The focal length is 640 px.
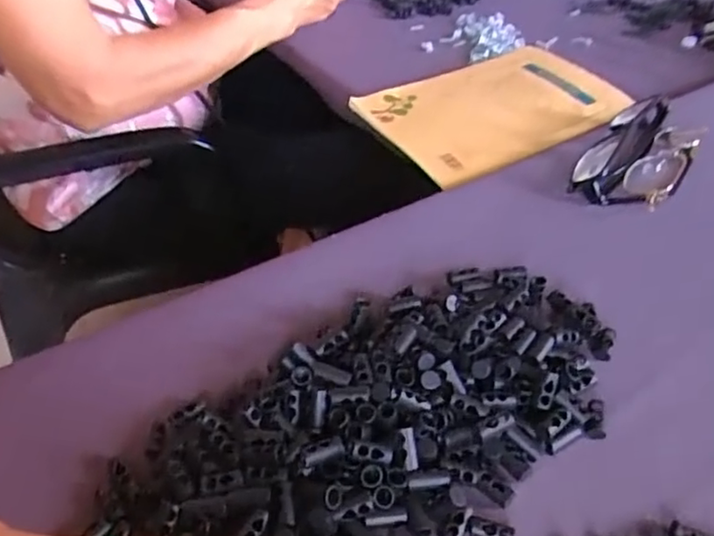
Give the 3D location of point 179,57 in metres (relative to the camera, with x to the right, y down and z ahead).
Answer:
(-0.151, -0.180, 0.545)

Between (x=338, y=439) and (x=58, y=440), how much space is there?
13.4 cm

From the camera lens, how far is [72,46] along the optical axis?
487 mm

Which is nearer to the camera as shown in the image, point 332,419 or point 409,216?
point 332,419

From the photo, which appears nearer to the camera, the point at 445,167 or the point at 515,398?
the point at 515,398

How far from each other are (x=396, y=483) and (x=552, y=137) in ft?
1.151

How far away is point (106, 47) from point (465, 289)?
1.165 feet

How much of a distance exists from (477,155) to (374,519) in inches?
12.42

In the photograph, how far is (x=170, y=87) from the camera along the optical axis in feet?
1.806

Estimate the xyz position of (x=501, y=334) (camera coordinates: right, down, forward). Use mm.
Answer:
(76, 35, 335)

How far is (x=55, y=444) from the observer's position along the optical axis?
0.983ft

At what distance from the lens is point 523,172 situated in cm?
47.1

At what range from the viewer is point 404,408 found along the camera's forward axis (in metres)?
0.293

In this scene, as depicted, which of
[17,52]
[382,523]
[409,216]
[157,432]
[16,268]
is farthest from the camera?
[16,268]

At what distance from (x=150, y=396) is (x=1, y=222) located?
18.94 inches

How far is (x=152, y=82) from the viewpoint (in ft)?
1.763

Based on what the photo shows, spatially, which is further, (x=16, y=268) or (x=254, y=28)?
(x=16, y=268)

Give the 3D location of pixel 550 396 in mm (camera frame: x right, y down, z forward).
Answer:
(93, 62, 306)

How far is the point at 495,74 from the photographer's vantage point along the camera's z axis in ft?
1.949

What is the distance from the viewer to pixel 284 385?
309mm

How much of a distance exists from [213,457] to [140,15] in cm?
48.6

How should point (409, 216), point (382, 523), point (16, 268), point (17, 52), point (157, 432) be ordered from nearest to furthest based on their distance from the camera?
point (382, 523) < point (157, 432) < point (409, 216) < point (17, 52) < point (16, 268)

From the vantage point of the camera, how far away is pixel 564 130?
53.3cm
